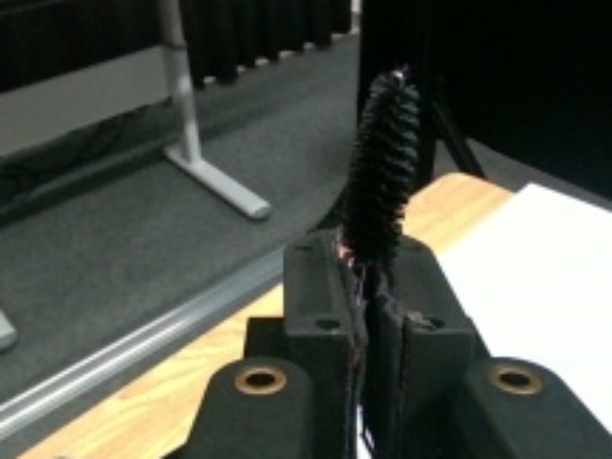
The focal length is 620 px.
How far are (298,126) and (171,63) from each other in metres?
0.591

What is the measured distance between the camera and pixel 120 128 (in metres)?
2.178

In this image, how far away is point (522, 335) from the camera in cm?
50.6

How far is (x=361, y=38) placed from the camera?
4.940 ft

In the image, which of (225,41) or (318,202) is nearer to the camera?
(318,202)

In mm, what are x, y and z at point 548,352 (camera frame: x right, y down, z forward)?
(194, 99, 490)

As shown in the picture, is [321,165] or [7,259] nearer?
[7,259]

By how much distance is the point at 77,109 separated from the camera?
162.3 centimetres

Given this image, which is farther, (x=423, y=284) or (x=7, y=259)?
(x=7, y=259)

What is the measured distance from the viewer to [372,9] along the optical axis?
57.55 inches

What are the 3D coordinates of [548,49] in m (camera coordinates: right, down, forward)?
(0.488, -0.362, 1.267)

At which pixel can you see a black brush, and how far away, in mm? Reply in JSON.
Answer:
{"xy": [381, 179], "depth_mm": 90}

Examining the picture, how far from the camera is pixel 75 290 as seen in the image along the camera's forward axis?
1.494 meters

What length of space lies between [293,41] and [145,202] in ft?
3.788

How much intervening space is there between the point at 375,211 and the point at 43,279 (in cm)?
159.2

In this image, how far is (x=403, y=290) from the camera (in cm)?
8.8

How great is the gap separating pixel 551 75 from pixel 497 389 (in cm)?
134.6

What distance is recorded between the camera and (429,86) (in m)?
1.518
